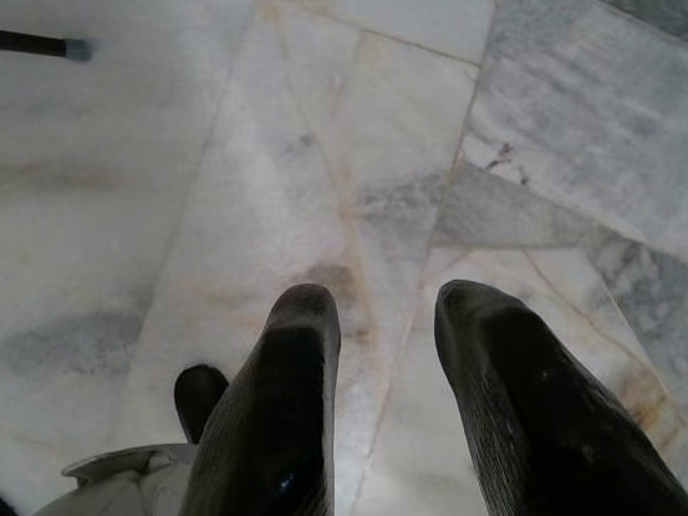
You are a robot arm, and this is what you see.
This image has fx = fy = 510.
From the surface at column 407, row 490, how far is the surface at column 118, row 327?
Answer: approx. 43.8 centimeters
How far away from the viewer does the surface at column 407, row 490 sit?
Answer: approx. 66.3 centimeters
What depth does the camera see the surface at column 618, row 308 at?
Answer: approx. 71.3 centimeters
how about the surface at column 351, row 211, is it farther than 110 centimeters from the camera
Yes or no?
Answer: no
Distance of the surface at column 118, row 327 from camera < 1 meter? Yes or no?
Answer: yes
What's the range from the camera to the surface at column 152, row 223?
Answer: approx. 66.0 centimeters
